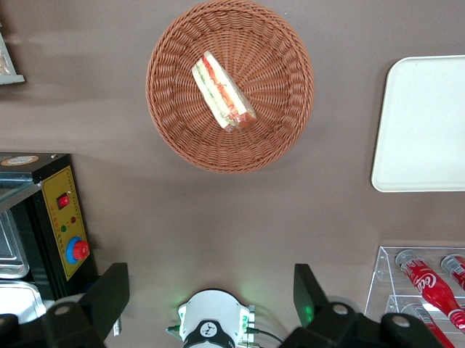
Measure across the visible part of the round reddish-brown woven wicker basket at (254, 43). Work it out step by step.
Actual size ≈ 29.0 cm
Edges: (146, 86), (313, 86)
Size in the image = 313 − 146 = 167 px
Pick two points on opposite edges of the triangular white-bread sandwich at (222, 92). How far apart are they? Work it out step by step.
Actual size ≈ 5.6 cm
Edges: (207, 104), (235, 83)
Size in the image = √((235 − 207)² + (104 − 83)²) = 35 px
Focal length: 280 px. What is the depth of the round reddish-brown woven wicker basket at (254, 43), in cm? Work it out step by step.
Depth = focal length × actual size ÷ size in the image = 280 × 29.0 ÷ 167 = 48.6 cm
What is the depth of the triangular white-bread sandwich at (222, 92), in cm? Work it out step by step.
Depth = focal length × actual size ÷ size in the image = 280 × 5.6 ÷ 35 = 44.8 cm
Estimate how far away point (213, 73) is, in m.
0.467
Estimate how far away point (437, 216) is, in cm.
62.3
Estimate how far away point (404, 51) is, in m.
0.502
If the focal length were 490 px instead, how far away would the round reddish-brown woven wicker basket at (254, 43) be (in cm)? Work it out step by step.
Depth = focal length × actual size ÷ size in the image = 490 × 29.0 ÷ 167 = 85.1 cm
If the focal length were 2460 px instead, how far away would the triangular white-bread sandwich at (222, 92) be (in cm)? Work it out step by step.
Depth = focal length × actual size ÷ size in the image = 2460 × 5.6 ÷ 35 = 393.6 cm
